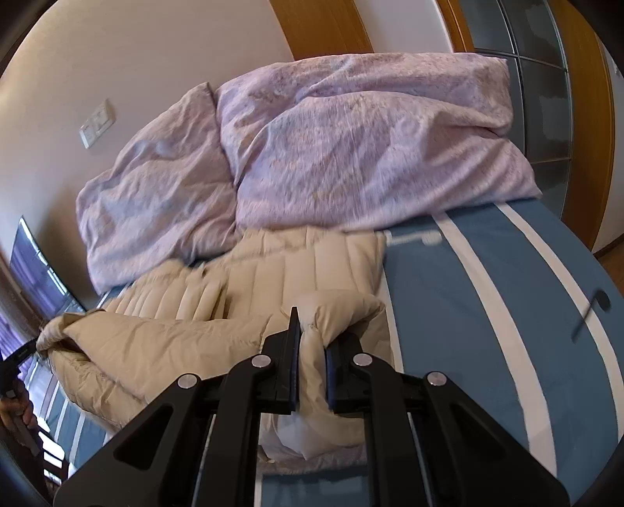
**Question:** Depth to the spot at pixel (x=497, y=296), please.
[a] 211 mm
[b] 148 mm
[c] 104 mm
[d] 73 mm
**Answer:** [a]

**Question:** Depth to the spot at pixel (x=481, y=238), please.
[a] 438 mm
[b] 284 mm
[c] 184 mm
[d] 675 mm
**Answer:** [b]

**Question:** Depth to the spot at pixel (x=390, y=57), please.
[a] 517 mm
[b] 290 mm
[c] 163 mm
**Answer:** [b]

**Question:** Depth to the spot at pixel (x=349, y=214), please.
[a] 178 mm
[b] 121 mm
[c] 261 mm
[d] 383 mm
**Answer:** [d]

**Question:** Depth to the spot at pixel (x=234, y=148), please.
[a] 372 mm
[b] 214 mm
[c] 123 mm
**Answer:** [a]

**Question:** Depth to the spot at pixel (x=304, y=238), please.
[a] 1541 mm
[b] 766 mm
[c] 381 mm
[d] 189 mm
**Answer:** [c]

